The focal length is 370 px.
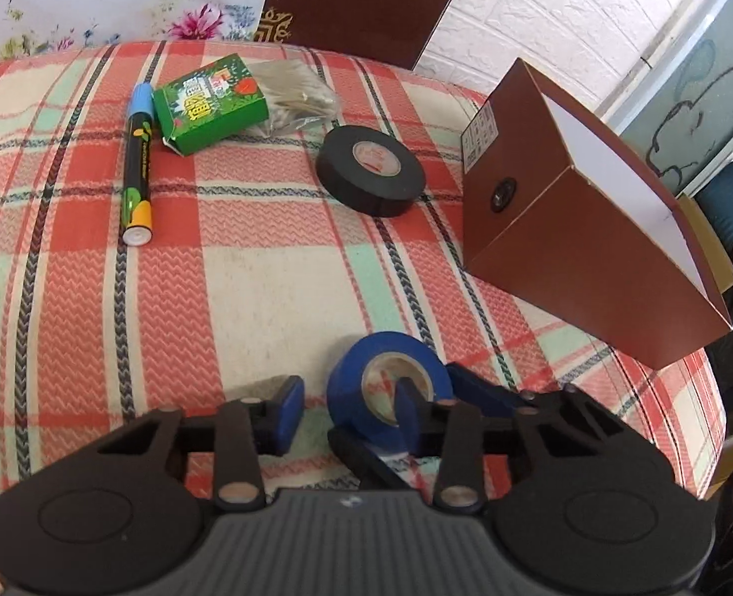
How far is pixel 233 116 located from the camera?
188 mm

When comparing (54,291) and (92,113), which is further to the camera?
(92,113)

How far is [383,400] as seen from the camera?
154 mm

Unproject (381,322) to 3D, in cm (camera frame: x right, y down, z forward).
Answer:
(0.7, 1.2, 19.0)

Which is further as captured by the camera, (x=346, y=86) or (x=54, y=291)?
(x=346, y=86)

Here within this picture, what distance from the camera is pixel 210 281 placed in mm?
161

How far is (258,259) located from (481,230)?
0.14 m

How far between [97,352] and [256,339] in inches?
2.78

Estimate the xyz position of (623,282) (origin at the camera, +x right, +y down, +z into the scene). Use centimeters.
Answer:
(17.9, -1.0, 21.5)

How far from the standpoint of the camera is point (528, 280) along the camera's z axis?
0.772 feet

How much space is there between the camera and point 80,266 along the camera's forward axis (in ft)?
0.44

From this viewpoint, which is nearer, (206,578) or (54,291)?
(206,578)

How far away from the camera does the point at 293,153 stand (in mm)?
230

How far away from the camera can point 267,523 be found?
0.171 feet

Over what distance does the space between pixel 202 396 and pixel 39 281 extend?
96 mm

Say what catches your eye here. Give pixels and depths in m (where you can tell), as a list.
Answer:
- plaid-covered worktop (269, 287): 0.173 m
- blue tape roll (392, 372)
- black tape roll (371, 169): 0.228 m
- brown box (560, 217): 0.186 m

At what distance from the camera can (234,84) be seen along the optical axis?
18.9 centimetres

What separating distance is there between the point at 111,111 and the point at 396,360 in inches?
9.29
